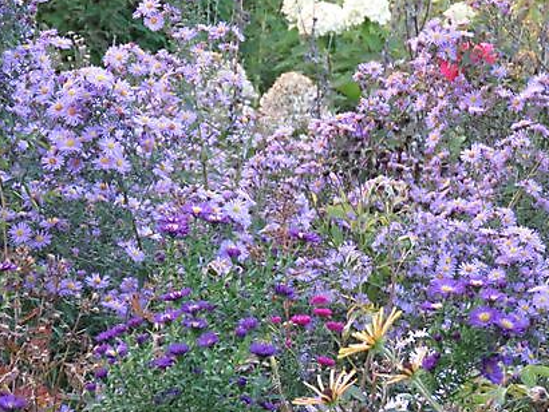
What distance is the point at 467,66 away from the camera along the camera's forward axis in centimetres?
439

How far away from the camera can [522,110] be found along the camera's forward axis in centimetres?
405

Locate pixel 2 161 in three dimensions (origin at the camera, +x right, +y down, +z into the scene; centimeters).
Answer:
(-70, -11, 350)

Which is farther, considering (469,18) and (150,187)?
(469,18)

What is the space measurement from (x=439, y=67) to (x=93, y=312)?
1433 millimetres

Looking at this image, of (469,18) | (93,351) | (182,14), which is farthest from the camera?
(469,18)

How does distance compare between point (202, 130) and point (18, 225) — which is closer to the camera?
point (18, 225)

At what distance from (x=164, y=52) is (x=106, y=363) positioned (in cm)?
183

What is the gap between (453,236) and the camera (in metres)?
3.43

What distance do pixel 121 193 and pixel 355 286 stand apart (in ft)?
2.46

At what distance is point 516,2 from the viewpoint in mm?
5682

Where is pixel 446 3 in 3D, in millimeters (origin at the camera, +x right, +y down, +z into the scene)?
(997, -1175, 7895)

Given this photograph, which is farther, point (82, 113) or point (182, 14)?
point (182, 14)

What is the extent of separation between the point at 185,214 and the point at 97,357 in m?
0.39

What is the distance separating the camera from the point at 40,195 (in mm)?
3625

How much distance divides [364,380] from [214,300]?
440 millimetres

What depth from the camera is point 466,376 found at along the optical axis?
289 cm

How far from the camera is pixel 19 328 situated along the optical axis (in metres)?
2.75

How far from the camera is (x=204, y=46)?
439 cm

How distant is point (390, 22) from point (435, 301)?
4.21 meters

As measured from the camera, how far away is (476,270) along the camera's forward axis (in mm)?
3206

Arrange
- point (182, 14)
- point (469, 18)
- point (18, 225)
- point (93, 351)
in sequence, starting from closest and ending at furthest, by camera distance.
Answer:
point (93, 351) → point (18, 225) → point (182, 14) → point (469, 18)

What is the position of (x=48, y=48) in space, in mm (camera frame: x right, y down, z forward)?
(-725, -505, 4388)
